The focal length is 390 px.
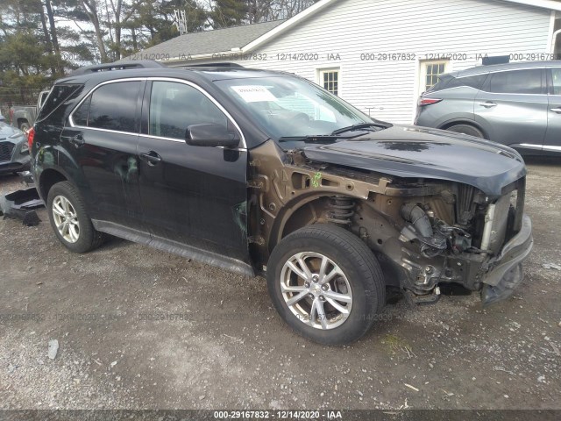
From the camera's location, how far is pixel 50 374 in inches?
100

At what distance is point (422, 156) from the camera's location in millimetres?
2451

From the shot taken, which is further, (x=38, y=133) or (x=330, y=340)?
(x=38, y=133)

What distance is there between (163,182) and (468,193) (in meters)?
2.25

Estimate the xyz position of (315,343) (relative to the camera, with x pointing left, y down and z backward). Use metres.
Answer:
(-0.24, 0.92, -2.71)

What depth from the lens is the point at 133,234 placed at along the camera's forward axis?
3725mm

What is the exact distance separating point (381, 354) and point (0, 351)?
2.67m

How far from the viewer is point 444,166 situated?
90.8 inches

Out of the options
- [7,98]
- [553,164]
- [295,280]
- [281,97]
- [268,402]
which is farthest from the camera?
[7,98]

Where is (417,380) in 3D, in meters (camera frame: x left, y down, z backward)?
(-0.83, 1.02, -2.37)

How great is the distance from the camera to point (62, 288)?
11.9 ft

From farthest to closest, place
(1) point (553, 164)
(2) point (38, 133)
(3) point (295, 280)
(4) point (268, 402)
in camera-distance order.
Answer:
1. (1) point (553, 164)
2. (2) point (38, 133)
3. (3) point (295, 280)
4. (4) point (268, 402)

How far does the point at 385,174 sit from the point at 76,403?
2266 mm

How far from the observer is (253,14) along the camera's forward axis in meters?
30.0

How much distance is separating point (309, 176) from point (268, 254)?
760 millimetres

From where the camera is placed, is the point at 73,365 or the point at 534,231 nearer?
the point at 73,365

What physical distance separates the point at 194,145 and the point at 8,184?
288 inches

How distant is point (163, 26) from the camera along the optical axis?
2956 cm

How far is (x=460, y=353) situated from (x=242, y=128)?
6.95 ft

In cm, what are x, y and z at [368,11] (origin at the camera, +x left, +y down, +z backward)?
(-271, -612, -1208)

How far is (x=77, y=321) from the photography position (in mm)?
3104

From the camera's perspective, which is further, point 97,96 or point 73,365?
point 97,96

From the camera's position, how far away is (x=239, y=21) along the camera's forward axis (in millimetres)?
29734
